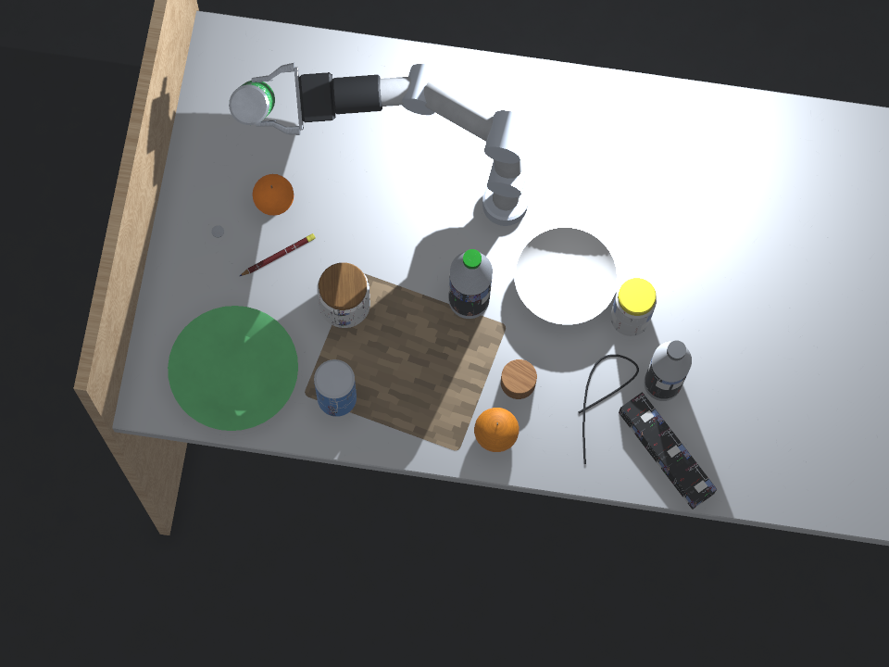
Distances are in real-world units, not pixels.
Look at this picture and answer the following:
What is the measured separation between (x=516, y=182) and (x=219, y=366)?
587 mm

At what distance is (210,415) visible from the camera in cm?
340.5

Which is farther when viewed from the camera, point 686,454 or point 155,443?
point 155,443

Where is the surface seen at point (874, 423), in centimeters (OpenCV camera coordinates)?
(72.3, 15.2, 342.9)

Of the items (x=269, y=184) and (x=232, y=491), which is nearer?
(x=269, y=184)

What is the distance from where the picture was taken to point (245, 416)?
3.406 meters

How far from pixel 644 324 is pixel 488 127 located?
1.463 feet

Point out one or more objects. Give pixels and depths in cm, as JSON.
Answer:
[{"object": "bottle", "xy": [668, 371], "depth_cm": 329.3}, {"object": "jar", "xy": [633, 307], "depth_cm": 335.5}]

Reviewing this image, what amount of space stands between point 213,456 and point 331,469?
0.813ft

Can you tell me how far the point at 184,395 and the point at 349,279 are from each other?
0.339 m

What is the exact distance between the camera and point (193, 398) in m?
3.415

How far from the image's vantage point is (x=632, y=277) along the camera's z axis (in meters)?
3.500

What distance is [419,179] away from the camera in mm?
3548

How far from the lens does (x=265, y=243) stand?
3.510 metres

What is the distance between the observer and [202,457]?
426.7 centimetres

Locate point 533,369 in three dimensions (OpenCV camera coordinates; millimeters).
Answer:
(149, 60, 3411)

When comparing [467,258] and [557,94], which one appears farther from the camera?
[557,94]

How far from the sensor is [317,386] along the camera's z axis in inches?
130.33
